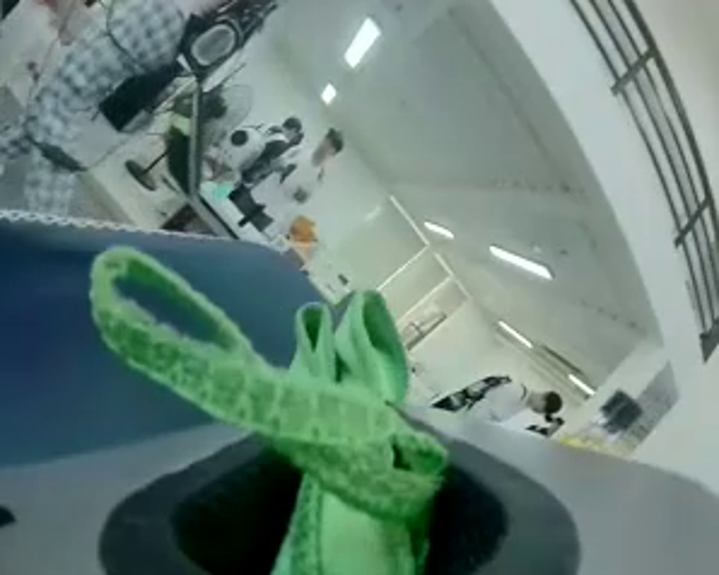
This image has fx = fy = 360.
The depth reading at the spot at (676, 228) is 2.57 m.
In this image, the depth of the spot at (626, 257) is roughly 2.38 m.
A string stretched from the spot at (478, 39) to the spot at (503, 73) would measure 0.31 m.
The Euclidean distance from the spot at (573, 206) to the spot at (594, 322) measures 2.14 m.
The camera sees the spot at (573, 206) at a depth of 2.69 m.
